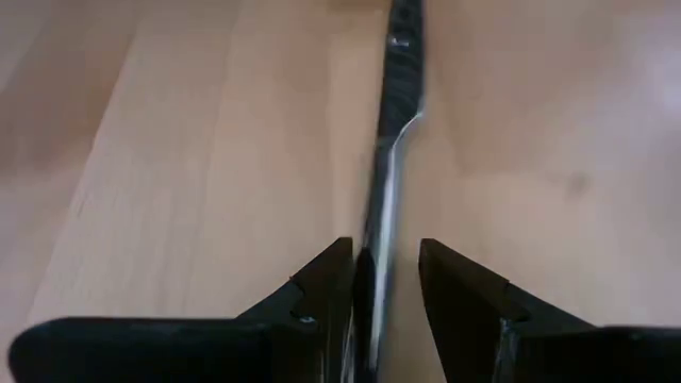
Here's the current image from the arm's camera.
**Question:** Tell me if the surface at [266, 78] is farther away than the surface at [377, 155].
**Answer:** yes

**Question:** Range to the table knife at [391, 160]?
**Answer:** 4.8 in

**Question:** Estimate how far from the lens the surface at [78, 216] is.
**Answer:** 4.7 in

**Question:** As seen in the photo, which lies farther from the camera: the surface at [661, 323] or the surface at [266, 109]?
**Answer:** the surface at [266, 109]

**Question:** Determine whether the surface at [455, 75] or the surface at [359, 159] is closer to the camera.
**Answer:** the surface at [359, 159]

